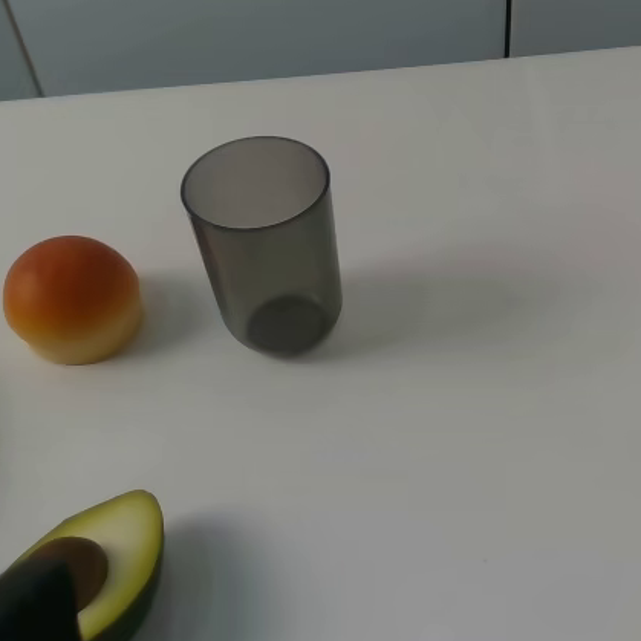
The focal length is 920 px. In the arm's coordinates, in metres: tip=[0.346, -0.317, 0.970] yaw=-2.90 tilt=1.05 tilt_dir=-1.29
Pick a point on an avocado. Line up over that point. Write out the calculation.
Avocado: pixel (112, 562)
Spot straight below the gripper: below the image
Gap right in the image ~ -0.138 m
Gap up in the image ~ 0.110 m
Image right, in the arm's axes = (cos(yaw), sin(yaw)) = (cos(-2.90), sin(-2.90)) = (-0.971, -0.239)
Image up, in the arm's axes = (-sin(yaw), cos(yaw)) = (0.239, -0.971)
Move = gap right * image right + gap up * image up = -0.138 * (-0.971, -0.239) + 0.110 * (0.239, -0.971) = (0.160, -0.074) m
New position = tip + move = (0.346, -0.317) + (0.160, -0.074) = (0.506, -0.391) m
Length of the move = sqrt(0.160**2 + (-0.074)**2) = 0.176 m
Already lined up (within 0.02 m)? 0.176 >= 0.02, so no
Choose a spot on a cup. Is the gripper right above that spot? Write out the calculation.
Cup: pixel (262, 245)
Spot straight below the gripper: below the image
Gap right in the image ~ -0.079 m
Gap up in the image ~ 0.235 m
Image right, in the arm's axes = (cos(yaw), sin(yaw)) = (cos(-2.90), sin(-2.90)) = (-0.971, -0.239)
Image up, in the arm's axes = (-sin(yaw), cos(yaw)) = (0.239, -0.971)
Move = gap right * image right + gap up * image up = -0.079 * (-0.971, -0.239) + 0.235 * (0.239, -0.971) = (0.133, -0.209) m
New position = tip + move = (0.346, -0.317) + (0.133, -0.209) = (0.479, -0.526) m
Length of the move = sqrt(0.133**2 + (-0.209)**2) = 0.248 m
Lined up (within 0.02 m)? 0.248 >= 0.02, so no
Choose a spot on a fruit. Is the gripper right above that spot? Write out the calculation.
Fruit: pixel (74, 299)
Spot straight below the gripper: below the image
Gap right in the image ~ -0.182 m
Gap up in the image ~ 0.248 m
Image right, in the arm's axes = (cos(yaw), sin(yaw)) = (cos(-2.90), sin(-2.90)) = (-0.971, -0.239)
Image up, in the arm's axes = (-sin(yaw), cos(yaw)) = (0.239, -0.971)
Move = gap right * image right + gap up * image up = -0.182 * (-0.971, -0.239) + 0.248 * (0.239, -0.971) = (0.236, -0.197) m
New position = tip + move = (0.346, -0.317) + (0.236, -0.197) = (0.582, -0.514) m
Length of the move = sqrt(0.236**2 + (-0.197)**2) = 0.307 m
Lined up (within 0.02 m)? 0.307 >= 0.02, so no
